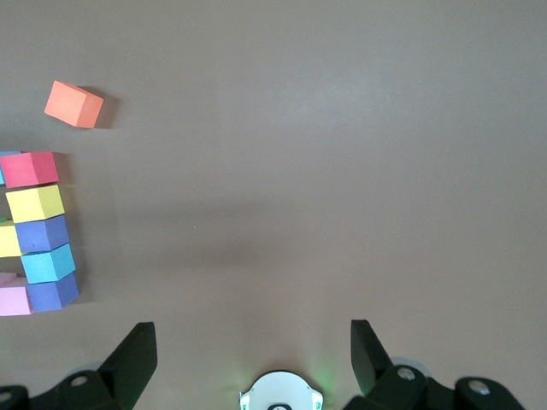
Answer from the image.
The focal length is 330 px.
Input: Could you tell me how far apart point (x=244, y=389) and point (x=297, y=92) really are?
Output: Looks like 0.667 meters.
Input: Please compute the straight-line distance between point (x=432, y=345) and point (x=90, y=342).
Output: approx 0.773 meters
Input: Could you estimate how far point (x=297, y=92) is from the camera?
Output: Roughly 0.633 meters from the viewpoint.
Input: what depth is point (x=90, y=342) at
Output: Approximately 0.748 meters.
